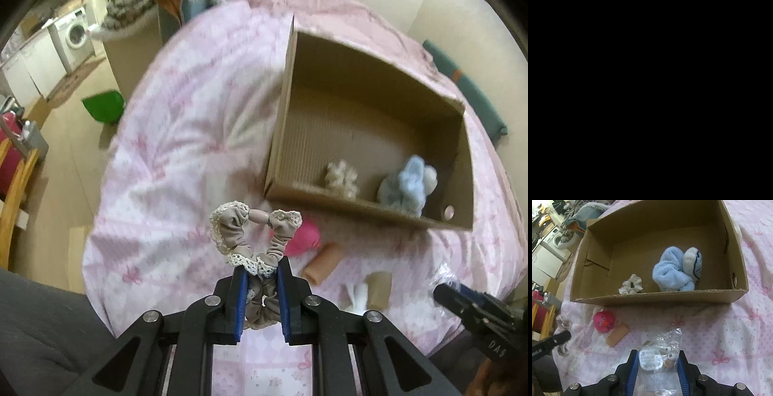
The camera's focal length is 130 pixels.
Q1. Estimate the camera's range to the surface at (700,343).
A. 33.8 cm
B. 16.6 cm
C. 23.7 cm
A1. B

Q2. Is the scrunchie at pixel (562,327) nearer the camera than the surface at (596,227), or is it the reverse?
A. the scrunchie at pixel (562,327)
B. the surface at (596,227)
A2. A

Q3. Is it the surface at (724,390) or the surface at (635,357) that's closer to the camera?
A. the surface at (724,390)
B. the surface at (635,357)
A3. A

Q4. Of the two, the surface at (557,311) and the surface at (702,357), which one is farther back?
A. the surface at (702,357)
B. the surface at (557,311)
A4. B

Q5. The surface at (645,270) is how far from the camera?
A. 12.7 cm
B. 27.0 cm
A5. B

